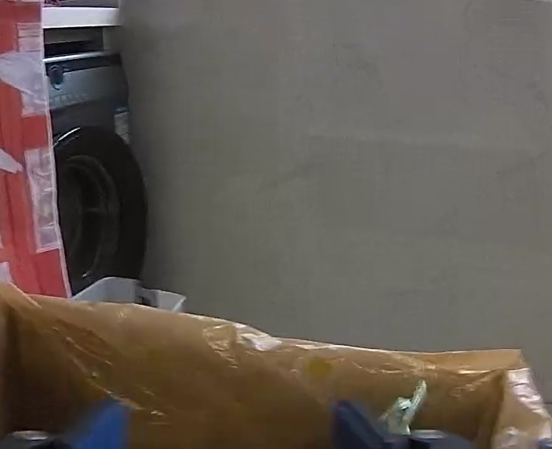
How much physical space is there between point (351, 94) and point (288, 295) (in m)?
0.523

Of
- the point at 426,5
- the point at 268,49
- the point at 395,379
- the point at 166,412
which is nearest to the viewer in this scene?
the point at 395,379

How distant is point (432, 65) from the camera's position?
121.5 centimetres

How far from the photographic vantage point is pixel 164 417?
29.3 cm

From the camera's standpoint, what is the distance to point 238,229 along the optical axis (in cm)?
143.7

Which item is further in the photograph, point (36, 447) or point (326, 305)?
point (326, 305)

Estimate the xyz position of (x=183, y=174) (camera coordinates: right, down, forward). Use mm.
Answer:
(-230, -127, 1432)

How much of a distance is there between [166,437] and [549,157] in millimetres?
1163

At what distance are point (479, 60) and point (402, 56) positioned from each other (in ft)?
0.565

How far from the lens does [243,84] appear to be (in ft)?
4.384

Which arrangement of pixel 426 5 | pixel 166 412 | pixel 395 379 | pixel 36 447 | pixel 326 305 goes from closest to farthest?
pixel 36 447
pixel 395 379
pixel 166 412
pixel 426 5
pixel 326 305

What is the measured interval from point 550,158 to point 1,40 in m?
1.111

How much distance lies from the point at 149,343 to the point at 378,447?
211 millimetres

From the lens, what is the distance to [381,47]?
123.3 centimetres

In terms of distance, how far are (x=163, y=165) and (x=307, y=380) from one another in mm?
1236

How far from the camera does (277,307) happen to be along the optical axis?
1.471 meters

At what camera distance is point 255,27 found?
1292 millimetres

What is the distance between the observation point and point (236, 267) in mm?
1469

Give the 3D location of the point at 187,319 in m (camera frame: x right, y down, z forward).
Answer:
(-0.045, 0.049, 0.292)

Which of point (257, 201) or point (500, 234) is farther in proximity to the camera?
point (257, 201)

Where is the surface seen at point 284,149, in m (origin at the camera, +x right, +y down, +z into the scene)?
(0.020, -0.177, 1.354)

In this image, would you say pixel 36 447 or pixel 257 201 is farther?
pixel 257 201

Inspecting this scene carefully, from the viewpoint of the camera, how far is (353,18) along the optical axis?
1.232 metres
